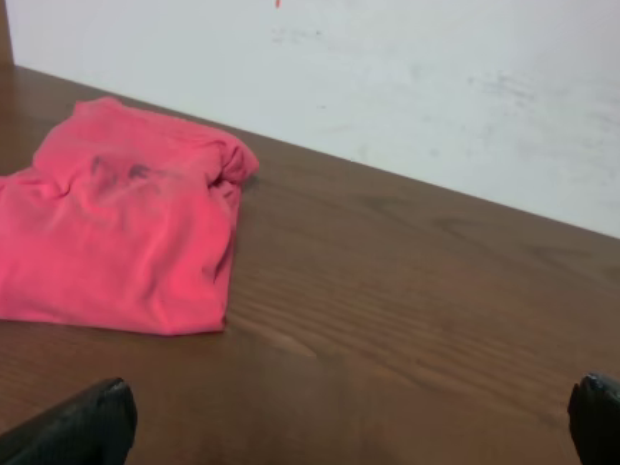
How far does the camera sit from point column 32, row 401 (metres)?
0.269 metres
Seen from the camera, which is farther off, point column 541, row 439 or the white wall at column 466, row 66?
the white wall at column 466, row 66
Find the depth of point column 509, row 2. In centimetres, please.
49.5 centimetres
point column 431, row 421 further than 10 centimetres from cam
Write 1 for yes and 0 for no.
1
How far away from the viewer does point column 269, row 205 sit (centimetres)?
49.5 centimetres
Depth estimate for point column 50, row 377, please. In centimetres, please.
28.4 centimetres
